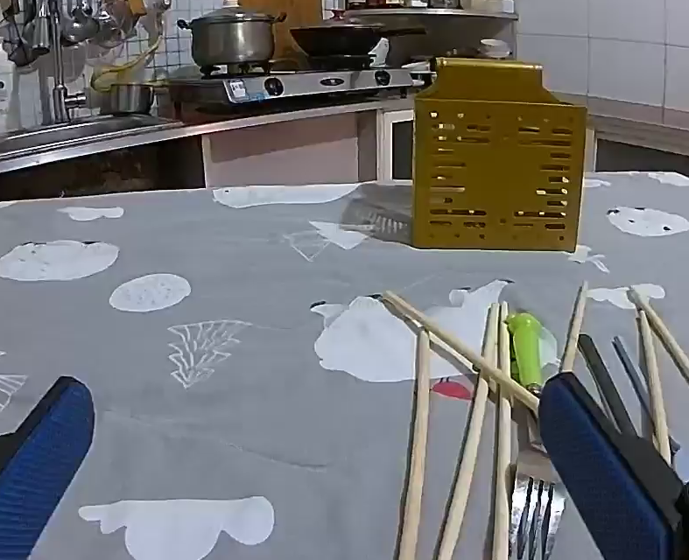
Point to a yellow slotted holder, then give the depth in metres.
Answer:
(496, 171), 0.445 metres

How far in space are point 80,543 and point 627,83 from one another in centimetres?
215.6

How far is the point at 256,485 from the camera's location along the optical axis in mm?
219

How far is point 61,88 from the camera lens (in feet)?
4.40

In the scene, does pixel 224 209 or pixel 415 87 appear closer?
pixel 224 209

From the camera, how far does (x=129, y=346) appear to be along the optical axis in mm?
319

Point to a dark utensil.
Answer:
(607, 381)

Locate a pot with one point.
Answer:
[229, 36]

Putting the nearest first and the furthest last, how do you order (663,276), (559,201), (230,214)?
1. (663,276)
2. (559,201)
3. (230,214)

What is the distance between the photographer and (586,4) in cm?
177.2

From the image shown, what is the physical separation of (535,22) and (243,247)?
6.636ft

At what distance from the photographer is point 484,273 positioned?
1.378 ft

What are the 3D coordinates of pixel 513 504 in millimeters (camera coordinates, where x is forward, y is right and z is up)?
(205, 71, -94)

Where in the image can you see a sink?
(68, 132)

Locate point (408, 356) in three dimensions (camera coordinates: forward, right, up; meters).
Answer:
(0.315, 0.038, -0.045)

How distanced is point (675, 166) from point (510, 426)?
137.1 centimetres

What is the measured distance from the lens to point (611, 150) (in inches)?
55.27

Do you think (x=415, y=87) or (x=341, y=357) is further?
(x=415, y=87)

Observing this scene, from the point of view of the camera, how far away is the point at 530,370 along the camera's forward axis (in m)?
0.28

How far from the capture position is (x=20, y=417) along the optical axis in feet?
0.80

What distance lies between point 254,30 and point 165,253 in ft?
3.81

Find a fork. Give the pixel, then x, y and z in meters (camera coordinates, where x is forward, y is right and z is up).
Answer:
(535,512), at (0.200, 0.079, -0.097)

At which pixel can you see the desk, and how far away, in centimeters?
[182,371], 29.7 centimeters
